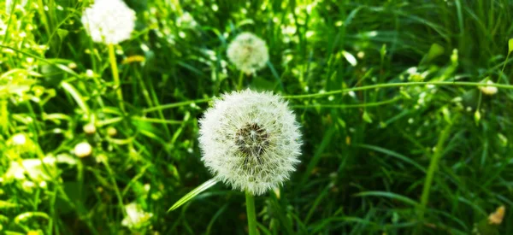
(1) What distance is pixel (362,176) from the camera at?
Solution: 52.9 cm
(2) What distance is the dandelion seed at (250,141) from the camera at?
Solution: 36.7 cm
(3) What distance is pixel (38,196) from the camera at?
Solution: 46.8 cm
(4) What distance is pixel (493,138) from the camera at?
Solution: 53.4 cm
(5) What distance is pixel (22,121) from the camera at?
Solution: 47.8 cm
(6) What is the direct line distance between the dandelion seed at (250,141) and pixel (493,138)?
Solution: 23.6 cm
